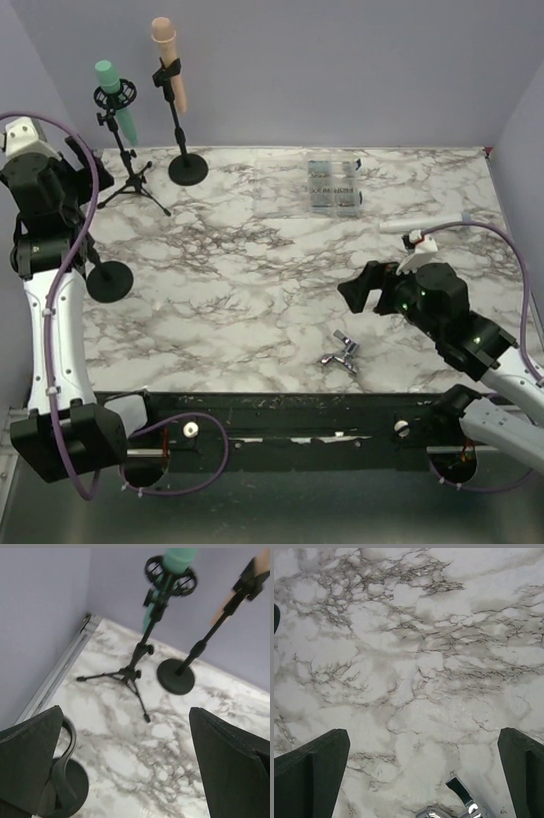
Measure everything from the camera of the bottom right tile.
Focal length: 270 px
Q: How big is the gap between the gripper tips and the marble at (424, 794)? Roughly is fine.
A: 8 inches.
